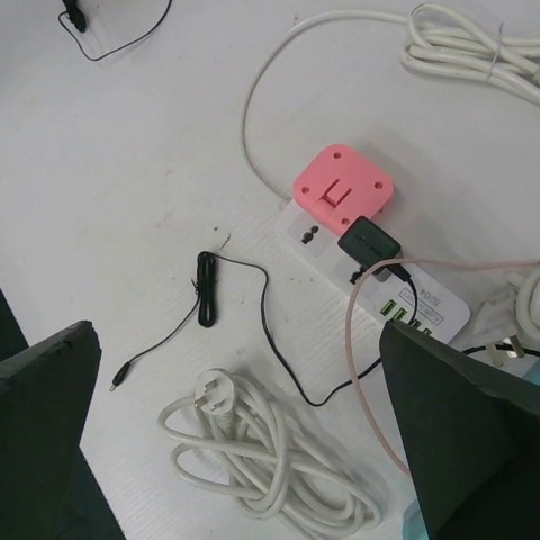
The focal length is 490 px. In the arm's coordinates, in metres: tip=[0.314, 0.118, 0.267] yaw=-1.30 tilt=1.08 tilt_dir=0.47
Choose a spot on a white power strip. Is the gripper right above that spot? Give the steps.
White power strip: pixel (385, 300)
Going straight down, the gripper lands at: (354, 345)
Offset right in the image ≈ 0.027 m
Offset up in the image ≈ 0.032 m
Image right, in the arm's axes = (cos(yaw), sin(yaw)) = (cos(-1.30), sin(-1.30)) = (0.267, -0.964)
Image up, in the arm's axes = (-sin(yaw), cos(yaw)) = (0.964, 0.267)
Move = offset right · image right + offset up · image up = 0.027 · (0.267, -0.964) + 0.032 · (0.964, 0.267) = (0.038, -0.017) m
New position = tip + move = (0.314, 0.118) + (0.038, -0.017) = (0.352, 0.101) m
Distance to move = √(0.038² + (-0.017)²) = 0.042 m
Lined up (within 0.02 m)? 0.042 ≥ 0.02, so no
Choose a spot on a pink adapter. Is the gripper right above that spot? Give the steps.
Pink adapter: pixel (341, 186)
Going straight down, the gripper lands at: (354, 345)
Offset right in the image ≈ 0.001 m
Offset up in the image ≈ 0.116 m
Image right, in the arm's axes = (cos(yaw), sin(yaw)) = (cos(-1.30), sin(-1.30)) = (0.267, -0.964)
Image up, in the arm's axes = (-sin(yaw), cos(yaw)) = (0.964, 0.267)
Move = offset right · image right + offset up · image up = 0.001 · (0.267, -0.964) + 0.116 · (0.964, 0.267) = (0.112, 0.030) m
New position = tip + move = (0.314, 0.118) + (0.112, 0.030) = (0.426, 0.148) m
Distance to move = √(0.112² + 0.030²) = 0.116 m
Lined up (within 0.02 m)? 0.116 ≥ 0.02, so no
